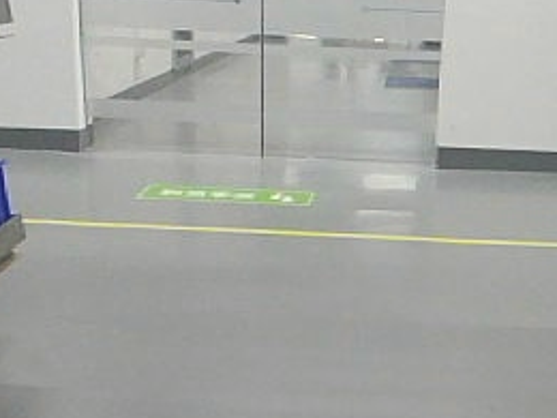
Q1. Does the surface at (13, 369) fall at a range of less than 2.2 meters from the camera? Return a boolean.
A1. False

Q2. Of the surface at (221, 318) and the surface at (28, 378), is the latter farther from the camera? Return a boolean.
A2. False

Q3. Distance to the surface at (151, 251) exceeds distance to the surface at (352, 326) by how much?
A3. 0.79 meters.

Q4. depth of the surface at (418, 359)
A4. Roughly 2.79 meters.

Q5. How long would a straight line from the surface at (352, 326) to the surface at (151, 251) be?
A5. 1.04 meters

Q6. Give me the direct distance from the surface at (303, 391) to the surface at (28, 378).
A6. They're about 0.68 meters apart.

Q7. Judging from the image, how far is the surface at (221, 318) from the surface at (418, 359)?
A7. I'd say 0.64 meters.

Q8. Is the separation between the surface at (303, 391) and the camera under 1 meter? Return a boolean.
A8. False

